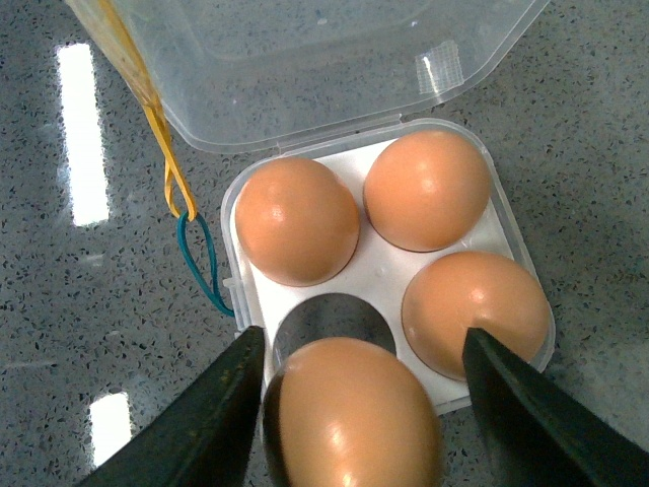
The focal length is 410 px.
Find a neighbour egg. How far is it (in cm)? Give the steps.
Pixel: (476, 314)
Edge pixels: (404, 333), (543, 292)
Span in pixels = √((543 − 404)² + (333 − 292)²) = 145 px
Real span ≈ 4.4 cm
Depth = focal length × real span ÷ span in pixels = 410 × 4.4 ÷ 145 = 12.4 cm
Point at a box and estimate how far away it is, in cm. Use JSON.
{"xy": [380, 272], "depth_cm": 14.3}
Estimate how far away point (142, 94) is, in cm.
9.1
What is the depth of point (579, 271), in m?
0.175
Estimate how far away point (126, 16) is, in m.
0.079
